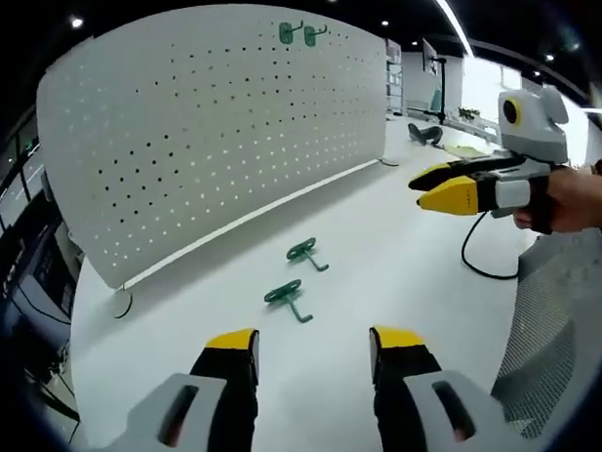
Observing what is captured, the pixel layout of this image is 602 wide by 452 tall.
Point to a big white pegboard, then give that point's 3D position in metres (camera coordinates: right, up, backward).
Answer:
(208, 131), at (-0.130, 0.132, -0.245)

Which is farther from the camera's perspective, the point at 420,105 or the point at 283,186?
the point at 420,105

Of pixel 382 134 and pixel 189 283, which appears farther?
pixel 382 134

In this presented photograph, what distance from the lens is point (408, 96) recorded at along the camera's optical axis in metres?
3.56

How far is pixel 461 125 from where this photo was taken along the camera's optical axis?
2134 mm

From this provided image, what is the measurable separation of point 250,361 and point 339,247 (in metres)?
0.22

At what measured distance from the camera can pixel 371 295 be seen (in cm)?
21.0

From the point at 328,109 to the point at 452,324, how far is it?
40.3 cm

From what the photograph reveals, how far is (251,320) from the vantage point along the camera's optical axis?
0.20m

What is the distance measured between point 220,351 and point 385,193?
0.39 metres

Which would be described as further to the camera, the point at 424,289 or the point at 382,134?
the point at 382,134

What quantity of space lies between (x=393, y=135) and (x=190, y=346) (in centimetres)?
104.9

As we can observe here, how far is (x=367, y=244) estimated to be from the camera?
0.28 m

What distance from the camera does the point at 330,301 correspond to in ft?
0.69

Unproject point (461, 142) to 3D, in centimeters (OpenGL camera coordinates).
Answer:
(92.1, 50.1, -85.2)

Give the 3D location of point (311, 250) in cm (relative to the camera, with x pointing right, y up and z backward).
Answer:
(1.4, -3.3, -27.8)

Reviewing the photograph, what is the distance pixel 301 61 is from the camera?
0.894 feet

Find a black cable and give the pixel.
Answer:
(462, 252)

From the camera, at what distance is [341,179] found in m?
0.46
